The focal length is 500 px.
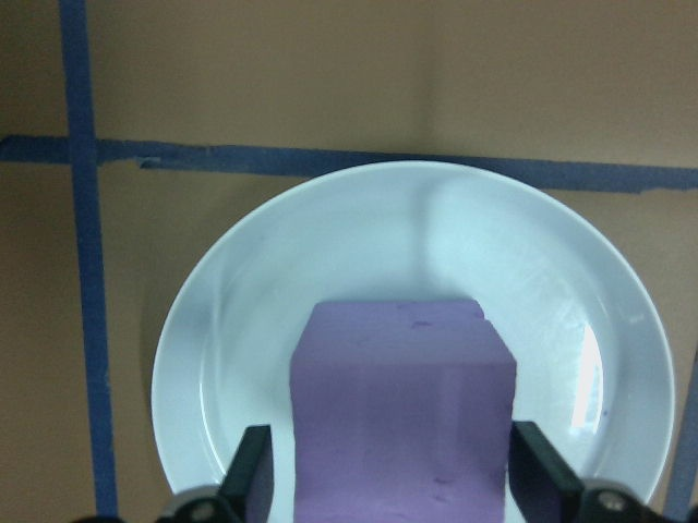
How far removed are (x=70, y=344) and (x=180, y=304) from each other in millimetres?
59

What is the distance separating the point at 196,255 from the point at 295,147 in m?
0.057

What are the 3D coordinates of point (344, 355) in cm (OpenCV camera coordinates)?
(-0.3, 2.7, 14.5)

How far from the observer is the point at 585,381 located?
0.655 ft

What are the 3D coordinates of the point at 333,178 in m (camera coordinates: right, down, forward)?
(-0.007, -0.029, 0.178)

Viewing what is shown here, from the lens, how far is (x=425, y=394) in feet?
0.464

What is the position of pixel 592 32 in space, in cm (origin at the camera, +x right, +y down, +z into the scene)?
(8.4, -8.0, 17.6)

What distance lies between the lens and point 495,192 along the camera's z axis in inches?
7.04

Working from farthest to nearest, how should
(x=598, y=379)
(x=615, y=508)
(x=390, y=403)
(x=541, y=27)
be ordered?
1. (x=598, y=379)
2. (x=541, y=27)
3. (x=390, y=403)
4. (x=615, y=508)

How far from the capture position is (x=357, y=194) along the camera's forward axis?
0.606ft

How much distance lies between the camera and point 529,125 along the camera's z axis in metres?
0.184

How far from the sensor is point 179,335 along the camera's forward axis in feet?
0.631

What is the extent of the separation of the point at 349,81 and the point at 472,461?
13.3 centimetres

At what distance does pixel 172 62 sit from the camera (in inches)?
7.23

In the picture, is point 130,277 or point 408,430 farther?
point 130,277

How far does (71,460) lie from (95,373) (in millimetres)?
44

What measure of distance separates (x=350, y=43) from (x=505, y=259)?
9.8cm

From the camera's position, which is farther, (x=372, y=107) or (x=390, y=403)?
(x=372, y=107)

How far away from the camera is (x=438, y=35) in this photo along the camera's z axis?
178mm

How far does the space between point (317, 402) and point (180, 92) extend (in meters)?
0.123

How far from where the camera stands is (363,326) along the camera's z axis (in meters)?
0.170

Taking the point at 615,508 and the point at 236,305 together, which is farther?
the point at 236,305

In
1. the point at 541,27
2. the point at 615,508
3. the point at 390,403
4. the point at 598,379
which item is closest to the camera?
the point at 615,508
